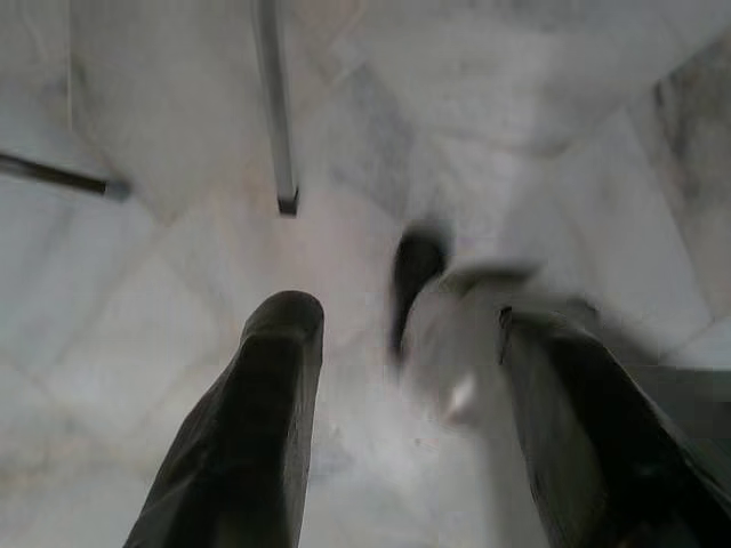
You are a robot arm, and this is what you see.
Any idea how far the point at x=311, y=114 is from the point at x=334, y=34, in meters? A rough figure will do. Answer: 0.10 m.
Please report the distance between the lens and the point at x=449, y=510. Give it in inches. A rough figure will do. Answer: 26 in.
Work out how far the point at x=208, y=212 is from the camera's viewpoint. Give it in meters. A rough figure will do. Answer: 0.62 m.
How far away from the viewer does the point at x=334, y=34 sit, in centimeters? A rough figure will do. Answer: 58 cm.
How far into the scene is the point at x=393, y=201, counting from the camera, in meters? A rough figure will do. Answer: 0.61 m.
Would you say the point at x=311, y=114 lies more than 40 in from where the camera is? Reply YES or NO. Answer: NO.
